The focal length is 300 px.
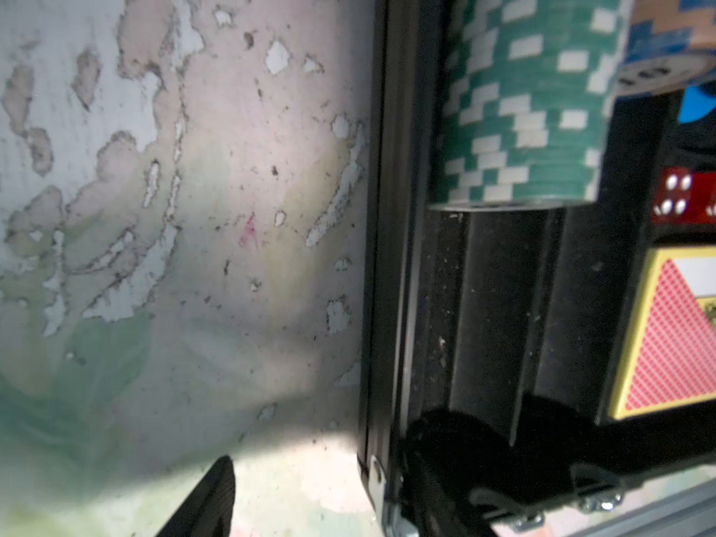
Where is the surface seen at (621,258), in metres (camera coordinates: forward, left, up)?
(0.118, -0.093, 0.003)

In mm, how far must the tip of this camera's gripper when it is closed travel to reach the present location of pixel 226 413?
37

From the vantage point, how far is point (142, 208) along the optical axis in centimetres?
8.0

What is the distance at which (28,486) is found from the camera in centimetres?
8.0

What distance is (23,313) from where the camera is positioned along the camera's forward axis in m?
0.073

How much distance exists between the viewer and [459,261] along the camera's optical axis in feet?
0.351

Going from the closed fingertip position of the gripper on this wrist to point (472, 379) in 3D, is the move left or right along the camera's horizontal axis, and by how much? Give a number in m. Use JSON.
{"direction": "right", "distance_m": 0.051}

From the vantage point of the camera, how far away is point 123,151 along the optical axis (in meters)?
0.076

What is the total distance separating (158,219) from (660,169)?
158 mm

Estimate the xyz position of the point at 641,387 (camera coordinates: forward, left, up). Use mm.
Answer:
(127, -108, -43)

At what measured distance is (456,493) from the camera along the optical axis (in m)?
0.074

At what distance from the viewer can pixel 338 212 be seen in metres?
0.100

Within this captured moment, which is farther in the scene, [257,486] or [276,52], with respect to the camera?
[257,486]

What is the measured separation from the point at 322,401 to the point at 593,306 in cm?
10.7

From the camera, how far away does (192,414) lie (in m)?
0.095

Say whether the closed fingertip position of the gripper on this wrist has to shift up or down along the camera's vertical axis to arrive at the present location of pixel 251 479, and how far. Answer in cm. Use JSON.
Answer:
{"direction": "down", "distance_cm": 2.0}

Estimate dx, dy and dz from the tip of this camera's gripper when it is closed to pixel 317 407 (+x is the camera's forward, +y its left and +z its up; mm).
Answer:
(17, 6, 4)

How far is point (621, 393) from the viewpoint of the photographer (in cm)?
12.4

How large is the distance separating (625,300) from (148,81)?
0.167m

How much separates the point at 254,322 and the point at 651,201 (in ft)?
0.449

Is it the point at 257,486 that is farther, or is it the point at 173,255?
the point at 257,486

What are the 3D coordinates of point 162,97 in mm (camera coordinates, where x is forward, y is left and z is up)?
(77, 53, 43)

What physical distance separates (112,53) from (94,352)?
7.7 cm

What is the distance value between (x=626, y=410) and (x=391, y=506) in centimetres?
10.2
